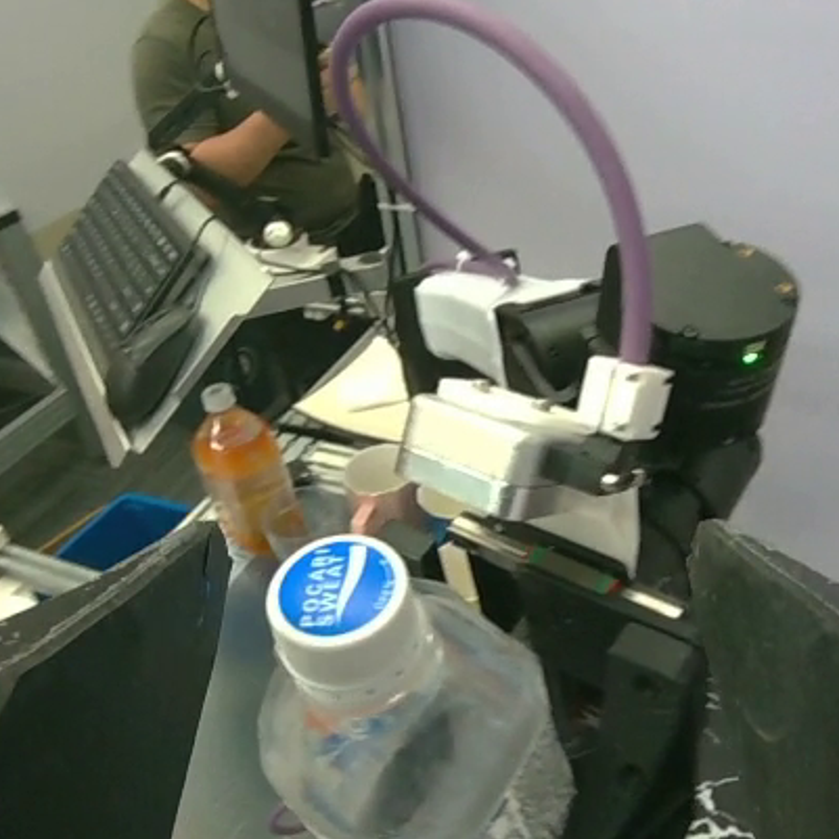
<question>Suppose the image is a map with north at the top. Is the bottle @ column 409, row 745 north of the white cap @ column 344, row 611?</question>
<answer>no</answer>
<question>A horizontal line sweeps down the photo from the top edge. Which of the bottle @ column 409, row 745 or the white cap @ column 344, row 611 does it touch first?</question>
<answer>the white cap</answer>
